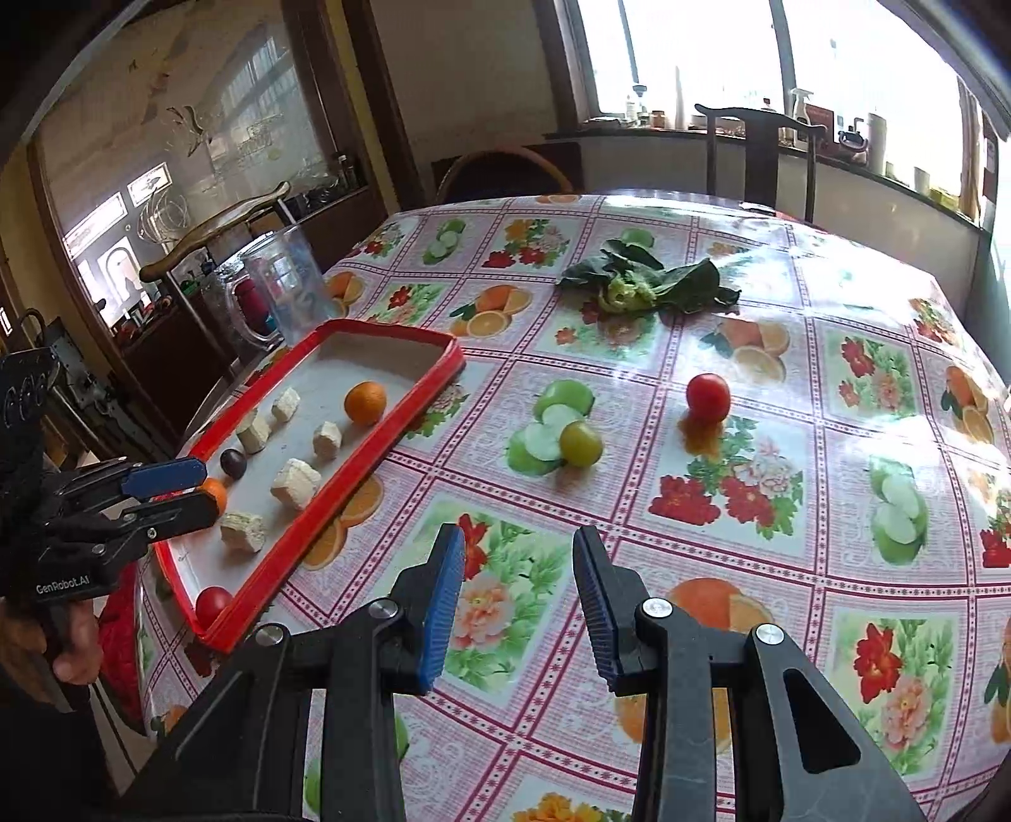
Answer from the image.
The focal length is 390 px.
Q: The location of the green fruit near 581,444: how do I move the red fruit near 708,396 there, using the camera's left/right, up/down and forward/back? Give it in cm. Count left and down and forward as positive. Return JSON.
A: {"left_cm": 8.5, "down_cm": 3.0, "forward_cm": -0.2}
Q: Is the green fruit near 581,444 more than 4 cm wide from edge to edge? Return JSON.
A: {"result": false}
